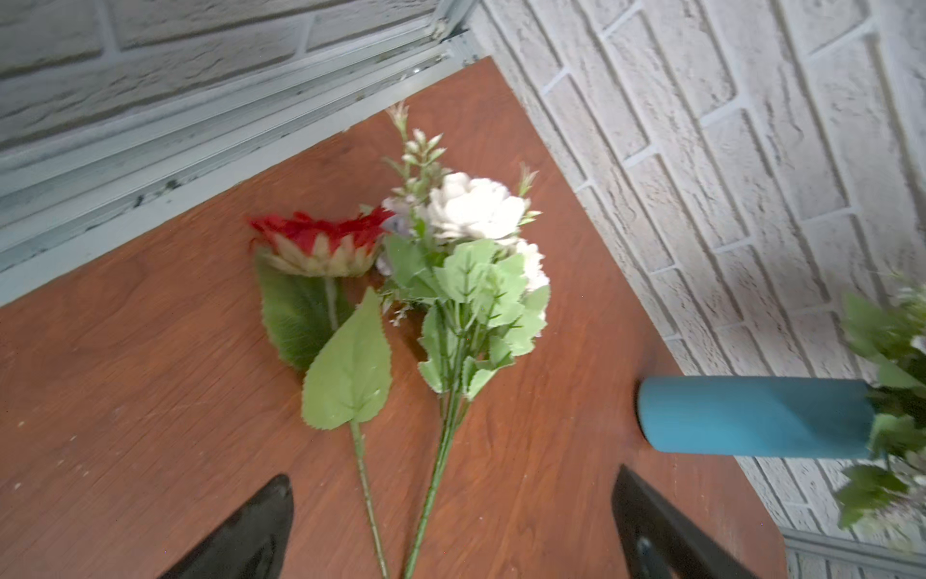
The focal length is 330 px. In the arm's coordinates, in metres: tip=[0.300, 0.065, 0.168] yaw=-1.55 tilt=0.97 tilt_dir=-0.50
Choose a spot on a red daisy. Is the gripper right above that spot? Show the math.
Red daisy: at (321, 240)
Going straight down, the gripper lands at: (311, 452)
Gap right in the image ≈ -0.026 m (measured parallel to the ground, though from here the point appears right of the landing spot)
Gap up in the image ≈ 0.110 m
Image right, in the arm's axes = (cos(yaw), sin(yaw)) = (cos(-1.55), sin(-1.55)) = (0.021, -1.000)
Image up, in the arm's axes = (-sin(yaw), cos(yaw)) = (1.000, 0.021)
Move = gap right × image right + gap up × image up = -0.026 × (0.021, -1.000) + 0.110 × (1.000, 0.021) = (0.109, 0.028) m
Goal = tip + move = (0.300, 0.065) + (0.109, 0.028) = (0.409, 0.093) m
Distance to move = √(0.109² + 0.028²) = 0.113 m
Lined up (within 0.02 m)? 0.113 ≥ 0.02, so no
